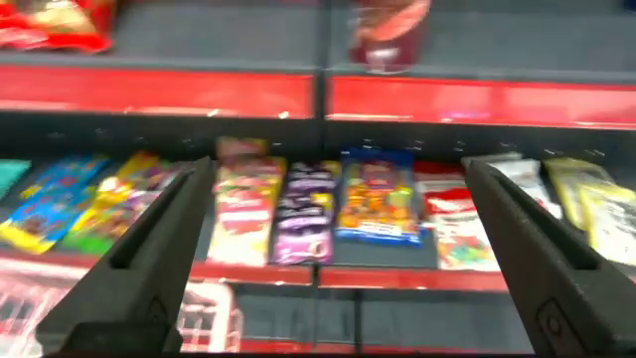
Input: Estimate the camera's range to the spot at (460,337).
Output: Roughly 35.7 inches from the viewpoint.
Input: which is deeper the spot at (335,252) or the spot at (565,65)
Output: The spot at (335,252) sits farther back.
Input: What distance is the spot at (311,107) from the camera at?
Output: It's 11.7 inches away.
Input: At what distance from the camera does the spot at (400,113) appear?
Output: The spot at (400,113) sits about 11.8 inches away.
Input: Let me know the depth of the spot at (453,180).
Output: The spot at (453,180) sits about 28.0 inches away.
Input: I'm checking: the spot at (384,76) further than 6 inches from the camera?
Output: yep
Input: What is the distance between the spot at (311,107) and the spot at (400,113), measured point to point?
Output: About 3.3 inches.
